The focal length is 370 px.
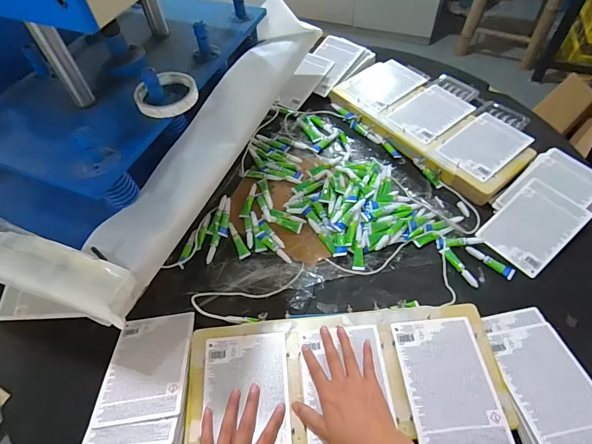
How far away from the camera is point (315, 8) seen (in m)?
2.46

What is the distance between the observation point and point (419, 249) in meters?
0.65

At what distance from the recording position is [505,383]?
1.627 feet

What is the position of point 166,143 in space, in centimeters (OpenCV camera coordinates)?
(-19.8, -12.1, 56.3)

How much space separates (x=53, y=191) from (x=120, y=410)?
0.33m

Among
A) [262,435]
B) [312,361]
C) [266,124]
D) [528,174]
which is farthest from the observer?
[266,124]

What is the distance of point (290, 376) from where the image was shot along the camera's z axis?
0.51m

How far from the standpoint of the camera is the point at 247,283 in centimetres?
62.5

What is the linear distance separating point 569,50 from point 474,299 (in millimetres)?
2333

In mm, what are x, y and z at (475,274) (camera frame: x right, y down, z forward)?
(302, 88, 621)

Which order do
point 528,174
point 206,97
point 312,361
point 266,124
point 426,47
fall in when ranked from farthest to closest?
point 426,47, point 266,124, point 528,174, point 206,97, point 312,361

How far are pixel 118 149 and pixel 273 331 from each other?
0.34m

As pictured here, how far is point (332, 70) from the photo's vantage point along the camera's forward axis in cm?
89.7

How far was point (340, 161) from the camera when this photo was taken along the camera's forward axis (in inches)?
29.75

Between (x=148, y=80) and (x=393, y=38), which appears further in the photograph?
(x=393, y=38)

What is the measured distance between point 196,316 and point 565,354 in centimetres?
55.3

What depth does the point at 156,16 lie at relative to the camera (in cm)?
63.7

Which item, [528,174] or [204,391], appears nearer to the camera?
[204,391]

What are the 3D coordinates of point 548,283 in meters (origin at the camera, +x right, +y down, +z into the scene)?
(0.417, 0.102, 0.607)

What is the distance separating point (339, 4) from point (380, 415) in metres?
2.58

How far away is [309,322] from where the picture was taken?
0.55m

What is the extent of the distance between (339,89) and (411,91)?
0.17 m

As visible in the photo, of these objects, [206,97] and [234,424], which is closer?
[234,424]
